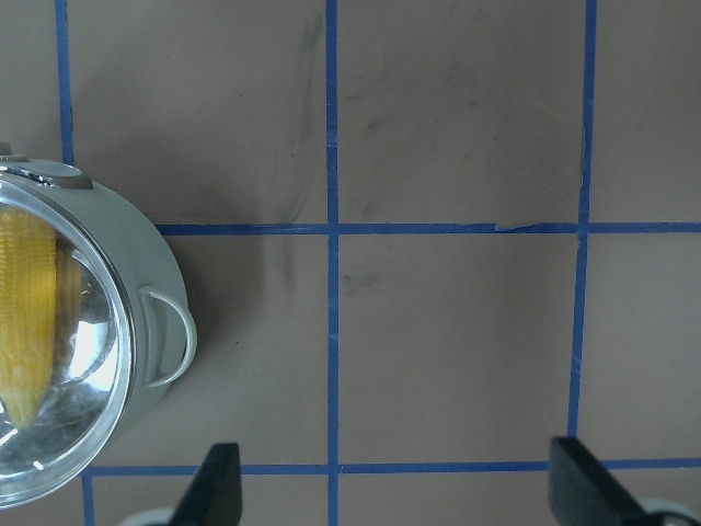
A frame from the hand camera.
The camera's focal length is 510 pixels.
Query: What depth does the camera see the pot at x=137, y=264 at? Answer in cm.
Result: 37.4 cm
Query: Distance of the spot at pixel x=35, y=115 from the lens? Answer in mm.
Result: 458 mm
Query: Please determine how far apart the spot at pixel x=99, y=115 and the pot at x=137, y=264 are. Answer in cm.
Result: 17.5 cm
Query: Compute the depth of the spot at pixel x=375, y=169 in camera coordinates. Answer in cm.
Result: 46.8 cm
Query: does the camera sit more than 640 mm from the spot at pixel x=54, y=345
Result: no
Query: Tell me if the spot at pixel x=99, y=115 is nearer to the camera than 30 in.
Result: yes
